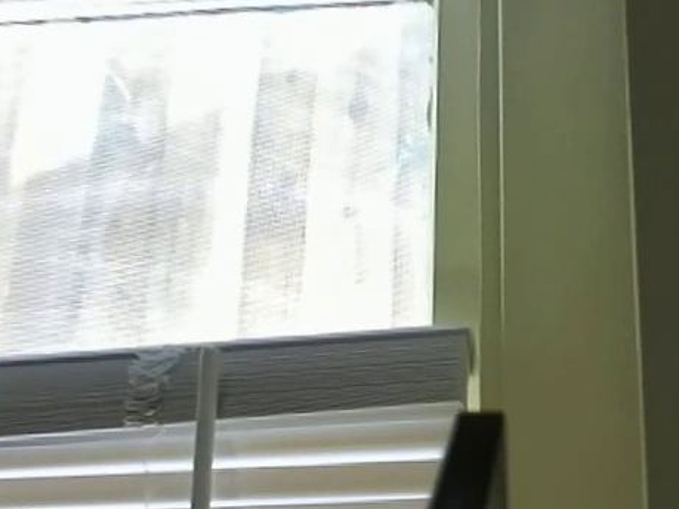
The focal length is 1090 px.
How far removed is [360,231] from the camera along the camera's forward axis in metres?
0.707

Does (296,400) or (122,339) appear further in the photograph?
(122,339)

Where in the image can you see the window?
[31,182]

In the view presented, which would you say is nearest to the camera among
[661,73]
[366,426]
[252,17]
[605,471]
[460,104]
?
[661,73]

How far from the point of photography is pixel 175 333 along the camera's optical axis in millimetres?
713

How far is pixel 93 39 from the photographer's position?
82.2 centimetres

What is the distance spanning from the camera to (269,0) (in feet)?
2.600

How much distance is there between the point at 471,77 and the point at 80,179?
0.268 metres

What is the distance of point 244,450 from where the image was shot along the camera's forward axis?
607 millimetres

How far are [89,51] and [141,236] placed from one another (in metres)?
0.151

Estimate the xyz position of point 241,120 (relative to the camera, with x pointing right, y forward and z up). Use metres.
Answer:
(-0.061, 0.765, 0.088)

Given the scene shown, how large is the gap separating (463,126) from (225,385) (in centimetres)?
21.9

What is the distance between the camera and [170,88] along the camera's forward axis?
2.590ft

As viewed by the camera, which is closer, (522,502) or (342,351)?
(522,502)

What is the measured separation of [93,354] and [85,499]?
8.3 cm

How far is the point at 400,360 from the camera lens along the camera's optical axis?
606 millimetres

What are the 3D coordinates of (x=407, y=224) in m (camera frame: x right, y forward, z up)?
(0.044, 0.698, 0.019)

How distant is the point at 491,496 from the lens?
13.7 centimetres
